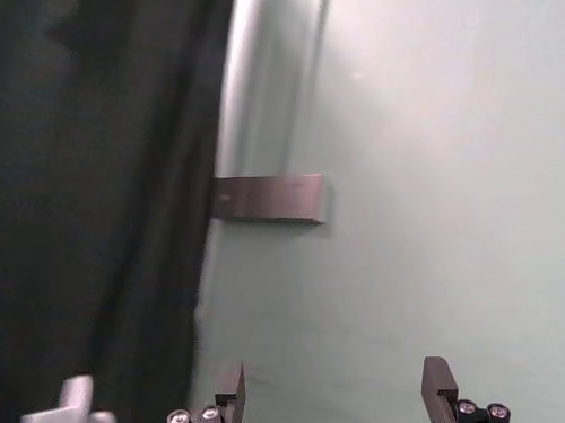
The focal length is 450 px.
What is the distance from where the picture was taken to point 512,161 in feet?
2.173

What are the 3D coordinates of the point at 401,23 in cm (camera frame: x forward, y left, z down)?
(82.2, -22.4, -35.5)

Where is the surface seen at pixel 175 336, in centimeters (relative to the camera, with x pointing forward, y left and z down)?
(89.9, 21.3, 25.1)

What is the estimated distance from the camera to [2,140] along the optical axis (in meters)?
0.748

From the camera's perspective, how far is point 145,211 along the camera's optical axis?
0.904 m

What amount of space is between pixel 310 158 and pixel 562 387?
1.828 ft

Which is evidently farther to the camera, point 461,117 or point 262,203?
point 262,203

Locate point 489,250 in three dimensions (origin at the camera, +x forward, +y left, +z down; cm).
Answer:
(65.6, -31.3, 6.0)

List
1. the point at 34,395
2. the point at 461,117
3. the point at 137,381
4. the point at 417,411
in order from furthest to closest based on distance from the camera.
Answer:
1. the point at 137,381
2. the point at 34,395
3. the point at 461,117
4. the point at 417,411

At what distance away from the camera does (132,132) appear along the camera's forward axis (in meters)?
0.891

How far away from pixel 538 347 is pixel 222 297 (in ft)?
1.932

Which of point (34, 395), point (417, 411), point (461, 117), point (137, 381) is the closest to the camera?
point (417, 411)

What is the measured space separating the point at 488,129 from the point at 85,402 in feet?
2.154

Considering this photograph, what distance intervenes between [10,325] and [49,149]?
30.5cm

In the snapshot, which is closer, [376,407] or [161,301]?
[376,407]

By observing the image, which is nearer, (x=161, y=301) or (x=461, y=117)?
(x=461, y=117)

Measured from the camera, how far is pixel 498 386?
2.004ft

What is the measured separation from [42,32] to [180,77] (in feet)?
0.870

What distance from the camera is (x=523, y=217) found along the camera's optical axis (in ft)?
2.092

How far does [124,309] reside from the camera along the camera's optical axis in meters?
0.870

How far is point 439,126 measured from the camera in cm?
74.2

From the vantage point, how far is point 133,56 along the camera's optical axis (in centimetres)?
89.6

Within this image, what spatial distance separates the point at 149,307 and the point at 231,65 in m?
0.562
